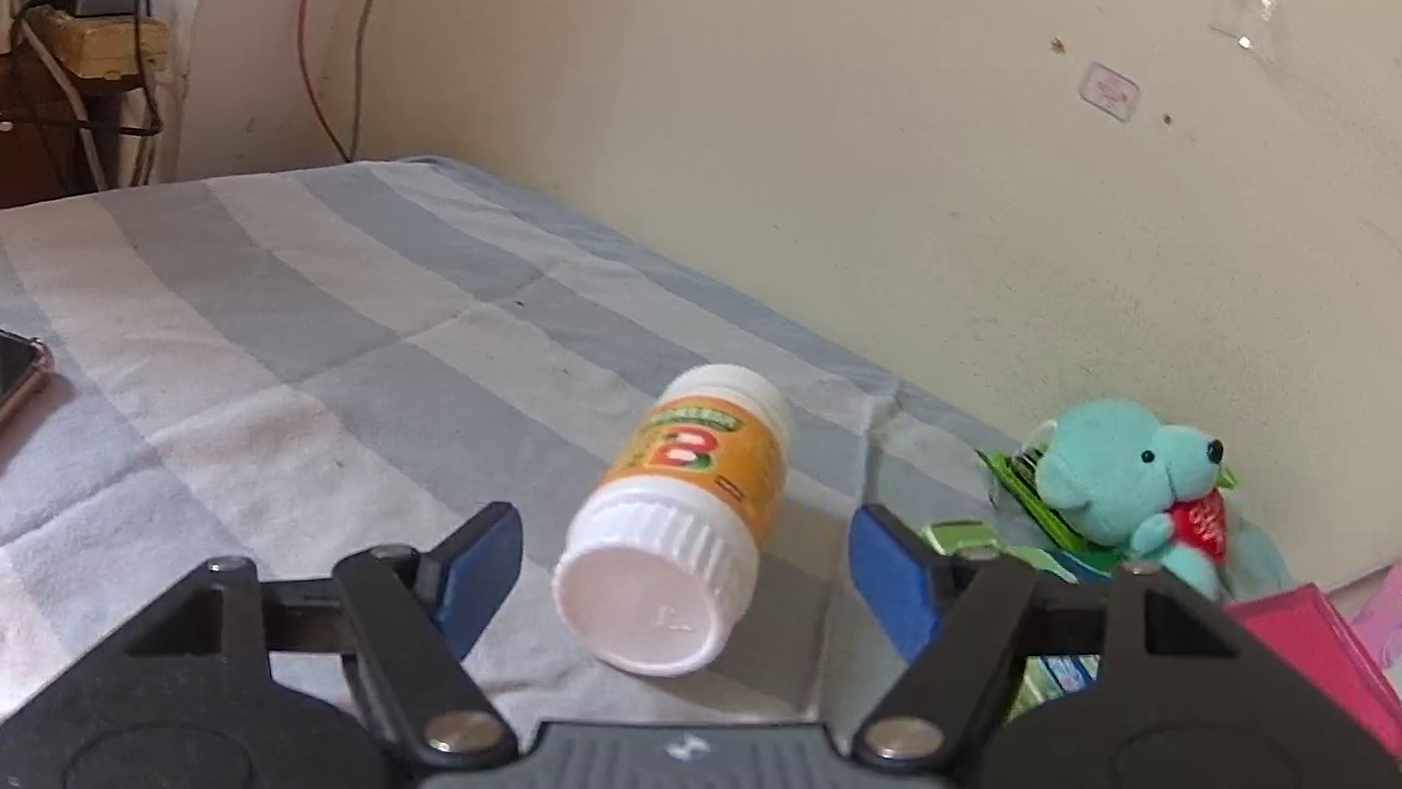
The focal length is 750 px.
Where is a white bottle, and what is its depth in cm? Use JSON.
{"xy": [654, 582], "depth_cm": 17.4}
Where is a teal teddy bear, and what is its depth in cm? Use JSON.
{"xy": [1131, 478], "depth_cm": 26.9}
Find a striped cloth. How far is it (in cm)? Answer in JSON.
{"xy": [299, 370], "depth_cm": 25.5}
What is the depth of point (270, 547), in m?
0.181
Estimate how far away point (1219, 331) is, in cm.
37.7
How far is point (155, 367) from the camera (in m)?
0.222
